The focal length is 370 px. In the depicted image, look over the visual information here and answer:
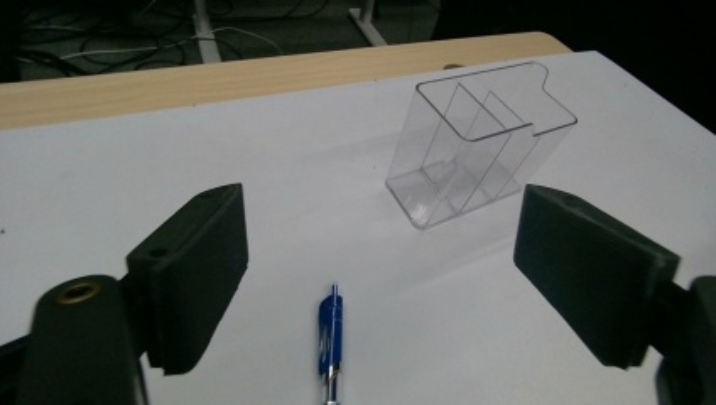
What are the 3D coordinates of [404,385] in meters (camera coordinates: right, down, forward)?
(0.030, 0.114, 0.224)

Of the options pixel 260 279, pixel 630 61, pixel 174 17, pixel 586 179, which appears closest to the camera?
pixel 260 279

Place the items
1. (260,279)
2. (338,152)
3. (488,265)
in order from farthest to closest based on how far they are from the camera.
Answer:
(338,152)
(488,265)
(260,279)

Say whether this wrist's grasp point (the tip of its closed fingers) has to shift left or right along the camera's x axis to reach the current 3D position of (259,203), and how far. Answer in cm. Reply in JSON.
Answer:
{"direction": "left", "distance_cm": 8.8}

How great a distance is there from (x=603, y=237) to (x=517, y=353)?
206mm

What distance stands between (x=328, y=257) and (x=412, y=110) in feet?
0.402

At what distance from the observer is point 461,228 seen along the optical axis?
306 millimetres

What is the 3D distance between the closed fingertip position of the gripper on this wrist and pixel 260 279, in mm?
165

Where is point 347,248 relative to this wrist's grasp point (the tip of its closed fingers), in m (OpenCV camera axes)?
(-0.018, 0.029, 0.164)

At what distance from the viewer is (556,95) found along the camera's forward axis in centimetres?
46.3

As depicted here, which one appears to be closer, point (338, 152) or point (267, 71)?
point (338, 152)

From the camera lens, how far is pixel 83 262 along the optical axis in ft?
0.784

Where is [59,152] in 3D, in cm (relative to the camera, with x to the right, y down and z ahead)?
(-23.6, -3.9, 28.9)

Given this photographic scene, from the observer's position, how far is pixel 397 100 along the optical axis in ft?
1.315

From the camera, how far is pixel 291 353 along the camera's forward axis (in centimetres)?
22.5

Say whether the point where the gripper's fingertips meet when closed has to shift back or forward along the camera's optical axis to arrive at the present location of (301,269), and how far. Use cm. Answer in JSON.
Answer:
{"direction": "forward", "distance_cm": 14.8}

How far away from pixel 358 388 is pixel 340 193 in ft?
0.495

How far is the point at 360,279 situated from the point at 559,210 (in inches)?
7.46

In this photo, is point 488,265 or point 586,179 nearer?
point 488,265

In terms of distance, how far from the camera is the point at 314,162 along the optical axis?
1.073 ft

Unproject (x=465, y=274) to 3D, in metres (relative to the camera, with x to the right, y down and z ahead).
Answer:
(0.084, 0.056, 0.280)

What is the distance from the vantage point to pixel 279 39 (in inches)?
59.65

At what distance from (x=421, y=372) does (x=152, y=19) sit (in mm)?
1702

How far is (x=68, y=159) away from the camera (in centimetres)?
28.6

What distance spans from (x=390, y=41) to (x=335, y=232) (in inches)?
60.10

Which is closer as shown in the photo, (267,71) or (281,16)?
(267,71)

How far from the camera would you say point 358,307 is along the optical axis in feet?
0.821
